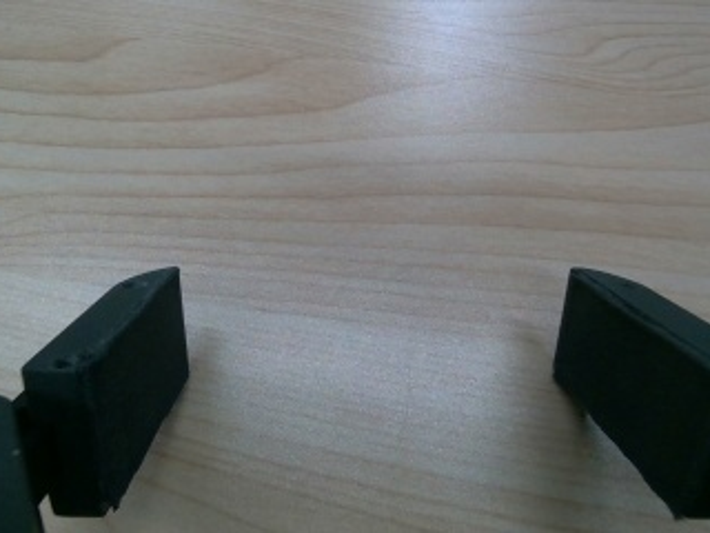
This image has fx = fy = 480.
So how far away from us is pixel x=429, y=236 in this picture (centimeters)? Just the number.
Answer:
12.2
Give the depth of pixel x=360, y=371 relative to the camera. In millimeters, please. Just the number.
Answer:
105
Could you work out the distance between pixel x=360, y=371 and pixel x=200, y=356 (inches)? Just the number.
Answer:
1.4
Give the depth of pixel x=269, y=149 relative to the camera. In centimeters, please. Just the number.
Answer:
13.3
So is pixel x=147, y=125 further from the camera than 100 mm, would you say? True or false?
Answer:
True.
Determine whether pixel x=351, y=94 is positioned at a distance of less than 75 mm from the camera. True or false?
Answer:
False.
